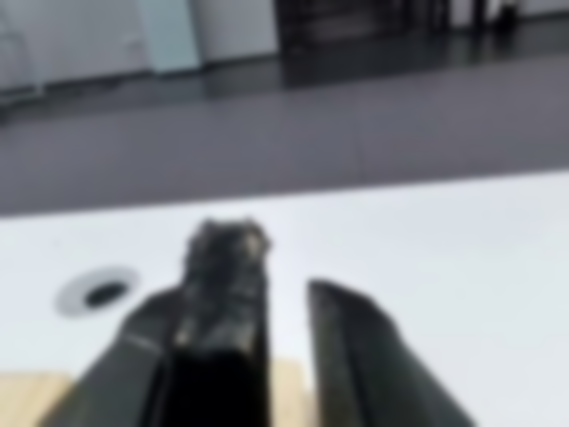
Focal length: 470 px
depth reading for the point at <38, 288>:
328 mm
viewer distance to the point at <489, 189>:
385 mm
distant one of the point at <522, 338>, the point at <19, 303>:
the point at <19, 303>
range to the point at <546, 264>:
286 mm
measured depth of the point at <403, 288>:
280 mm
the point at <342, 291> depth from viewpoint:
88 mm
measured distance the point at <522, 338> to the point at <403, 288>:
68 mm
